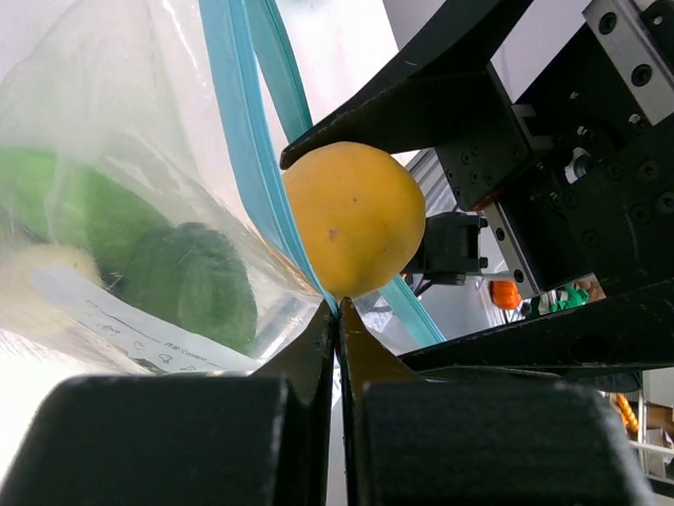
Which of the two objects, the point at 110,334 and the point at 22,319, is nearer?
the point at 22,319

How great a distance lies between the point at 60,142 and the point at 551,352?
332mm

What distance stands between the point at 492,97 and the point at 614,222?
0.228 ft

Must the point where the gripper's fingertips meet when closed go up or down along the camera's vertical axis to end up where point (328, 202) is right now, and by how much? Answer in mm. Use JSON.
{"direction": "up", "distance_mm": 38}

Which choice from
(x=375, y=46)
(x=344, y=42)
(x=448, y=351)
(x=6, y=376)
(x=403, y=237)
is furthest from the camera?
(x=375, y=46)

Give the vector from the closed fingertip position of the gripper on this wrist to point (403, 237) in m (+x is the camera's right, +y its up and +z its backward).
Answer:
(0.026, 0.025, -0.011)

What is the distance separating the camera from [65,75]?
297mm

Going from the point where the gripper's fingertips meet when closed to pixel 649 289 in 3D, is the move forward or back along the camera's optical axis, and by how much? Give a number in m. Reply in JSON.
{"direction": "back", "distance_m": 0.044}

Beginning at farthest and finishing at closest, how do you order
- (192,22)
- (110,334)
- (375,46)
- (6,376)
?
1. (375,46)
2. (192,22)
3. (110,334)
4. (6,376)

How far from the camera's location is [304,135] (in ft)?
0.586

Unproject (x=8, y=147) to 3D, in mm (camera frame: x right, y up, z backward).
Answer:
(-216, 71, -265)

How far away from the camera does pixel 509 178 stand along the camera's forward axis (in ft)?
0.557

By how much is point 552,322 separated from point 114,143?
33.4 centimetres

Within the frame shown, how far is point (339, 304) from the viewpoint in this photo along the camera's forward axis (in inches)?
5.56

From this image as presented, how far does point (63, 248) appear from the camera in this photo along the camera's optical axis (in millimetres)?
282

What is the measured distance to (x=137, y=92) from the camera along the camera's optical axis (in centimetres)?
34.2

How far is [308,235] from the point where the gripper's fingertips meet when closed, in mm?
28

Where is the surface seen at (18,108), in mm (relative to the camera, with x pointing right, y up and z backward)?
(-214, 99, -271)

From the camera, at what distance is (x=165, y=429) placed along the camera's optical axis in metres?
0.032

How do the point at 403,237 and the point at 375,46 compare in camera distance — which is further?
the point at 375,46

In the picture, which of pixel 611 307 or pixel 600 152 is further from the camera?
pixel 600 152

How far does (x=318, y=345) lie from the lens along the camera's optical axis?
0.327ft

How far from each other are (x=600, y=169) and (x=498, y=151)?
0.044 metres

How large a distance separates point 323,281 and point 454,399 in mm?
124

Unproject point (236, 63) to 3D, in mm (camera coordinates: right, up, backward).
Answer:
(-34, 63, -135)

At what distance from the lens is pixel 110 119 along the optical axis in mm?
323

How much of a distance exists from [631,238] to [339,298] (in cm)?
9.9
